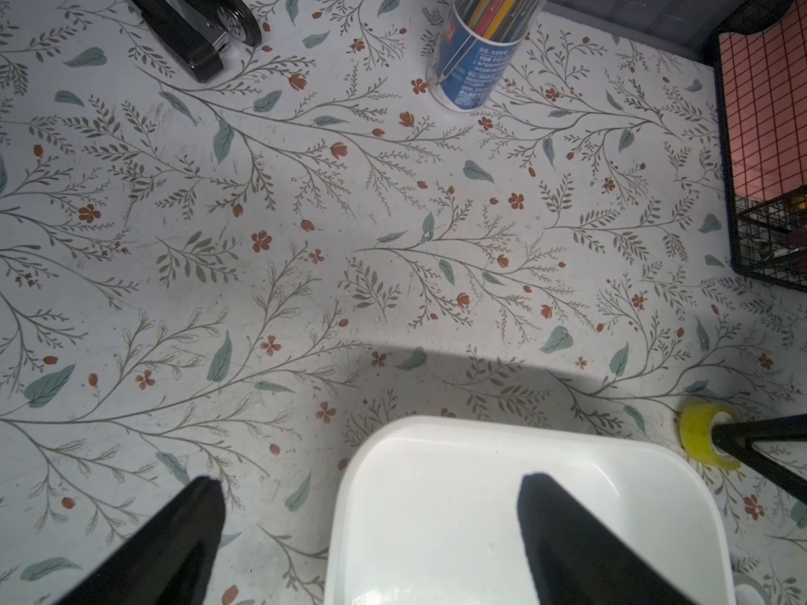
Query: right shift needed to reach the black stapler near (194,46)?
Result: Nope
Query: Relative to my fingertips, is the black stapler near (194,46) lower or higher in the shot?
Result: In the shot, the black stapler near (194,46) appears higher than the fingertips.
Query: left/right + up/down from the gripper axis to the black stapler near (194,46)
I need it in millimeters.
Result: Shift 140 millimeters left and 131 millimeters up.
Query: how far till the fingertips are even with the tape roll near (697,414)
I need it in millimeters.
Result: Close to 155 millimeters.
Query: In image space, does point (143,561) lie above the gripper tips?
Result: Nope.
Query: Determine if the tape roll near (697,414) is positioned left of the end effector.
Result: Nope
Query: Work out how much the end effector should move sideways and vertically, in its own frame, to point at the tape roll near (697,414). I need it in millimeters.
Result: Go 280 millimeters right and 127 millimeters down.
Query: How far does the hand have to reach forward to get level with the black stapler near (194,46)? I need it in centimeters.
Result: Roughly 27.5 centimeters.
